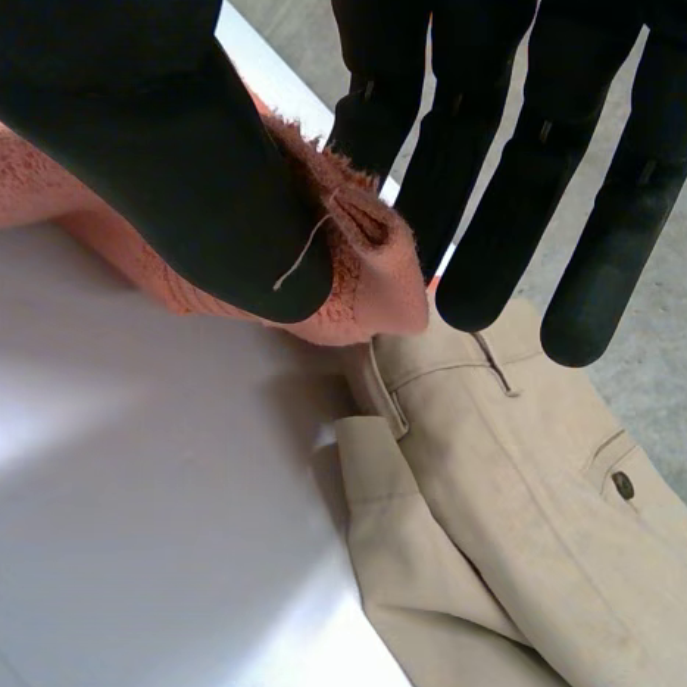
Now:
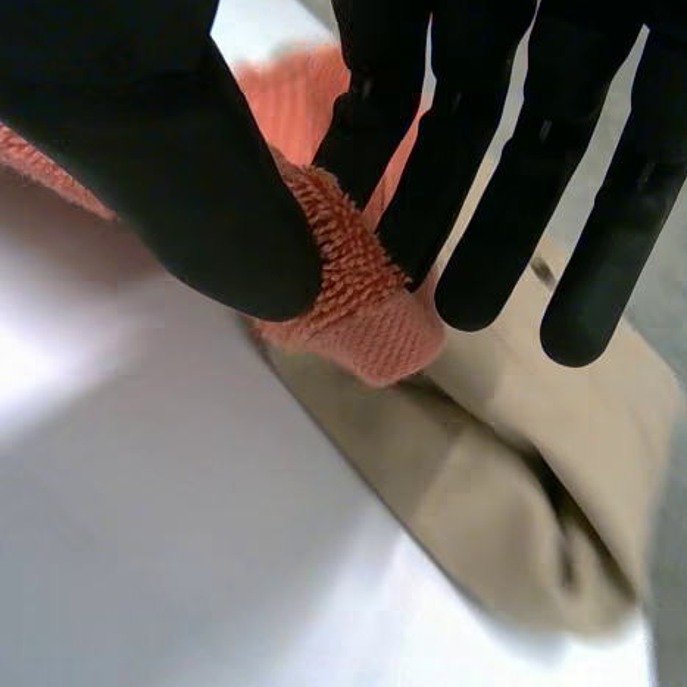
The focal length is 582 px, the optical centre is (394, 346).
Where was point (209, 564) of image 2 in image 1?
out of view
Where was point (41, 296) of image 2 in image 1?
[176, 586]
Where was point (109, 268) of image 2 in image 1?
[234, 537]
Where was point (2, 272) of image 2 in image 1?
[142, 564]
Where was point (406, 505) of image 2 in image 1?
out of view
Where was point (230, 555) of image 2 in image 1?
out of view
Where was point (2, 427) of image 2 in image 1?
out of view
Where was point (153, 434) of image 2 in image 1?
out of view
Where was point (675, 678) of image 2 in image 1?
out of view
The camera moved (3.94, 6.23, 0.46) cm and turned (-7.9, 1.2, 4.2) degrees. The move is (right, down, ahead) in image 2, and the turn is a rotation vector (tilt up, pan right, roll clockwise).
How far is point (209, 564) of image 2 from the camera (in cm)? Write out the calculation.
In image 1: out of view, so can't triangulate
Depth: about 15.3 cm
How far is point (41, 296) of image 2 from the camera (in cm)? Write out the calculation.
In image 1: (176, 586)
Lens distortion: small
With the camera's turn undone = (176, 586) rotated by (7.9, -1.2, -4.2) degrees = (187, 513)
Disparity in y = 513 - 296 = 217 px
Pixels from centre = 513 - 346 = 167 px
Depth = (focal length * move down - pixels from centre * move ahead) / disparity = (582 * 6.23 - 167 * 0.46) / 217 = (3625.86 - 76.82) / 217 = 3549.04 / 217 = 16.4 cm
